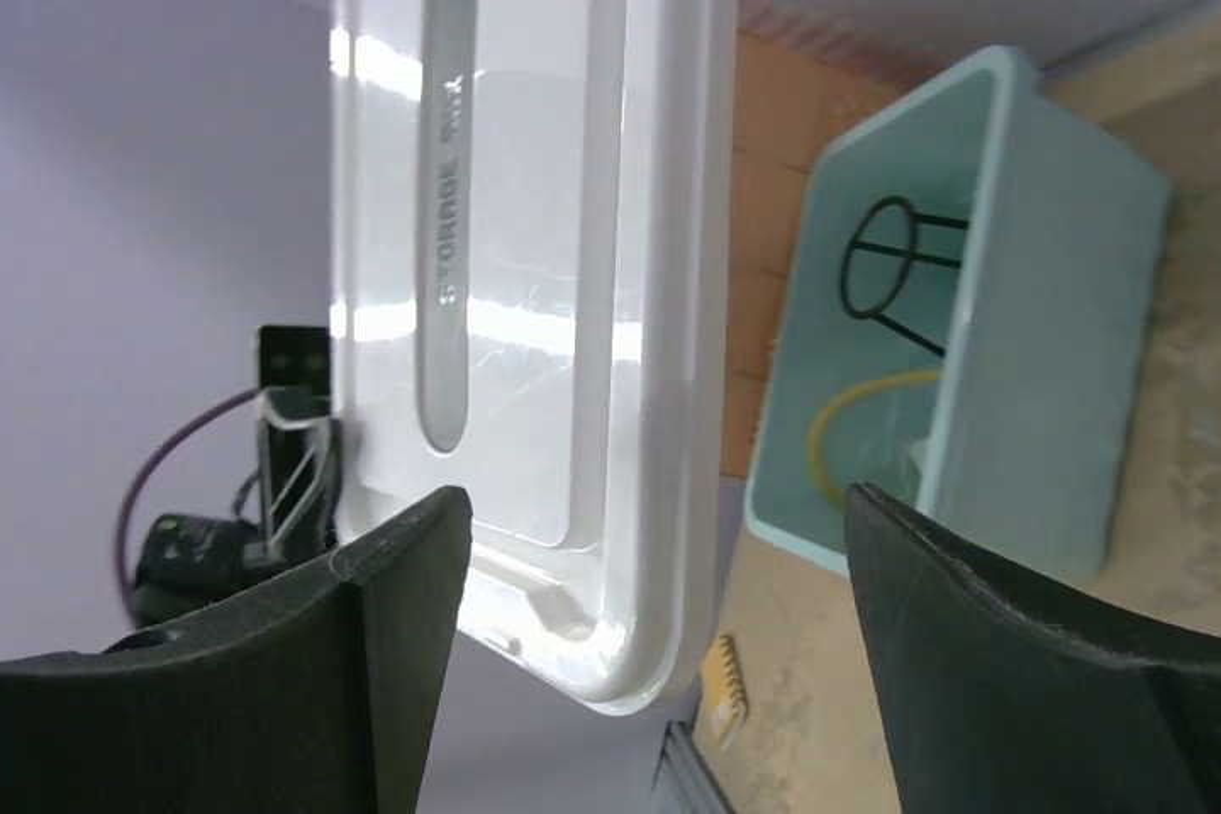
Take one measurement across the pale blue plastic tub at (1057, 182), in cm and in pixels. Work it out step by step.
Physical span ≈ 22.7 cm
Opposite edges: (791, 286), (1140, 349)
Apparent span = √((1140 − 791)² + (349 − 286)²) = 355 px
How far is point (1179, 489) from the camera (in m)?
0.39
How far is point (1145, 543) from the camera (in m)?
0.40
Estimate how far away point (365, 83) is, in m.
0.28
